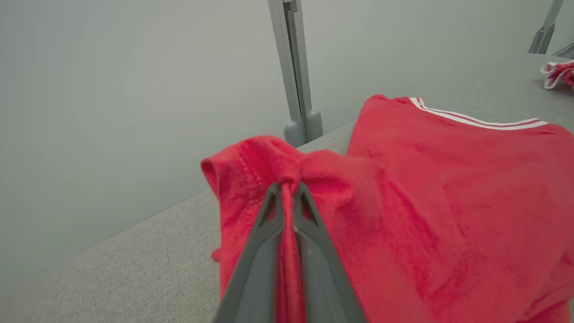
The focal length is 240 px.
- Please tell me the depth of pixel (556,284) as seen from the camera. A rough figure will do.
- Somewhere near 13 cm.
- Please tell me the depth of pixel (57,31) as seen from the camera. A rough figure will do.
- Somewhere near 33 cm.
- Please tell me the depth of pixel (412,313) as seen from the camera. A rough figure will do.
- Somewhere near 14 cm.
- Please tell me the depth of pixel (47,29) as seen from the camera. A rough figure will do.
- Somewhere near 33 cm.
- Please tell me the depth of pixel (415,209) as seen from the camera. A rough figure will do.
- Somewhere near 18 cm.
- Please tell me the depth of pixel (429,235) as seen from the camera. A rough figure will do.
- Somewhere near 16 cm.
